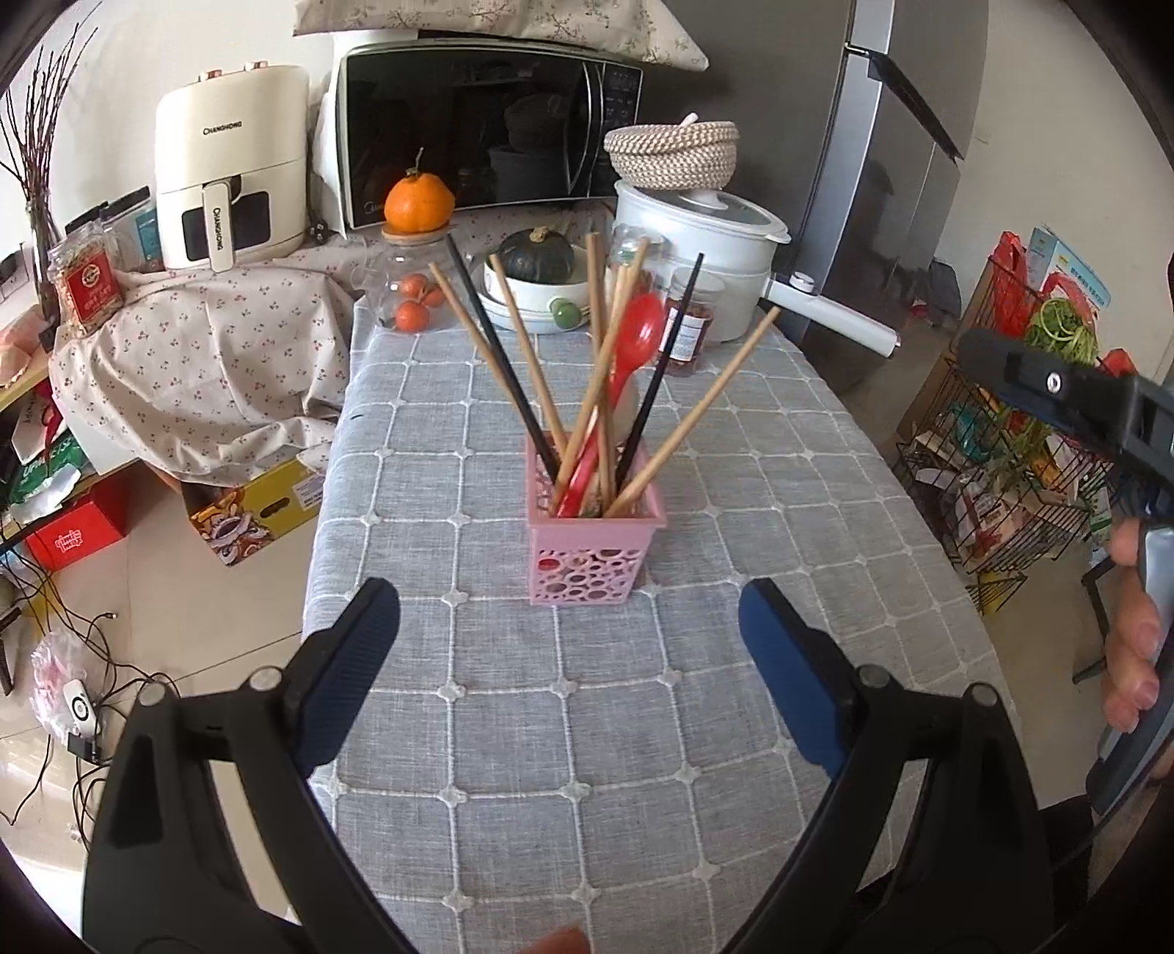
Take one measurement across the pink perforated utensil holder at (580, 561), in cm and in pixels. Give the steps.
True size ≈ 7.6 cm
Edge pixels: (526, 521), (665, 519)
Apparent size = sqrt((665 - 526)^2 + (521 - 519)^2) = 139 px
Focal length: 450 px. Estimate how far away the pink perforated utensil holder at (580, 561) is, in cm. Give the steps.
Distance = focal length * true size / apparent size = 450 * 7.6 / 139 = 24.6 cm
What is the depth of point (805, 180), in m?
0.546
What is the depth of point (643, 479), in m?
0.258
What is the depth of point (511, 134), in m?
0.506
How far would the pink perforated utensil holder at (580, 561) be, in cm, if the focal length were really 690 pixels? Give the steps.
Distance = focal length * true size / apparent size = 690 * 7.6 / 139 = 37.7 cm
